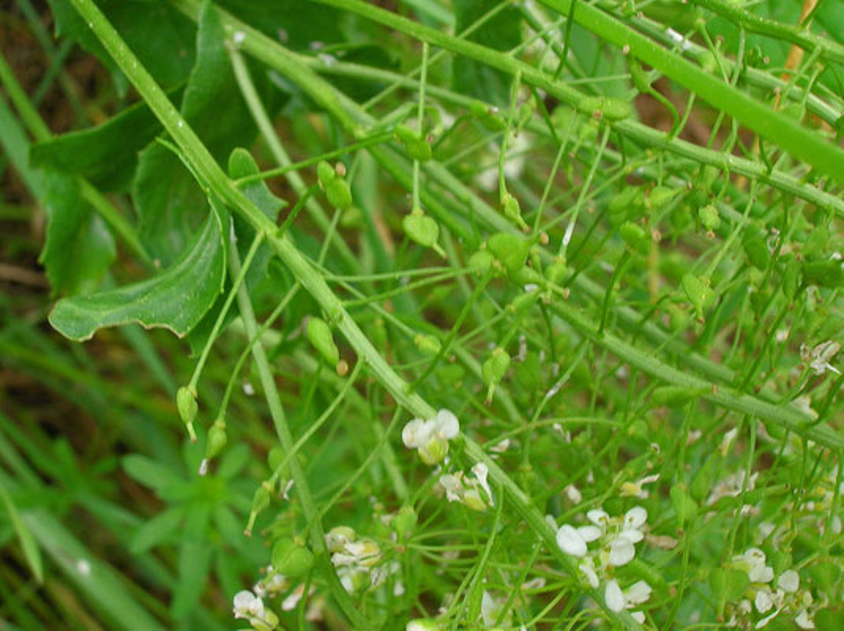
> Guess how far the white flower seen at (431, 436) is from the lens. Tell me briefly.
129 millimetres from the camera.
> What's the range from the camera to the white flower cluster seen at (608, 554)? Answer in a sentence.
Its depth is about 132 millimetres.
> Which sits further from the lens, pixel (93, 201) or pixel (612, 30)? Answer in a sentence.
I think pixel (93, 201).
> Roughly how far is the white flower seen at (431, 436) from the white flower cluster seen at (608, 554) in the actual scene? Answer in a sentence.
I'd say 20 millimetres.
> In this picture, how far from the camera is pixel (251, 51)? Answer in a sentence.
The depth is 180 millimetres.
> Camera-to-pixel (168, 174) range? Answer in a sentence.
It's roughly 182 millimetres from the lens.
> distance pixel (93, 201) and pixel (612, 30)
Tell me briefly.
Roughly 84 millimetres in a straight line.
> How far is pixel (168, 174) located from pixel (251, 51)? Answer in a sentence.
It comes to 19 millimetres.
